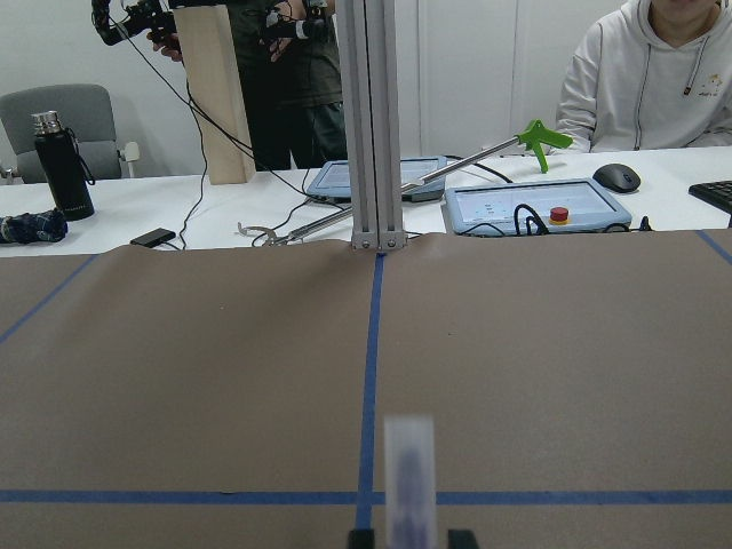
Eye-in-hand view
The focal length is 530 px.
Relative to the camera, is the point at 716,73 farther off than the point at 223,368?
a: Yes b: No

a

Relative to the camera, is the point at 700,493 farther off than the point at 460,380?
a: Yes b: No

b

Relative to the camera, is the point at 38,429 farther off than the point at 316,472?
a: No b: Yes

b

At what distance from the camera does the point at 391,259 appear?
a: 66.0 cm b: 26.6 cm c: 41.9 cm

a

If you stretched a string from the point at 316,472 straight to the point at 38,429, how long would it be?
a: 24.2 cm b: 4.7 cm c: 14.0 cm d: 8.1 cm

a

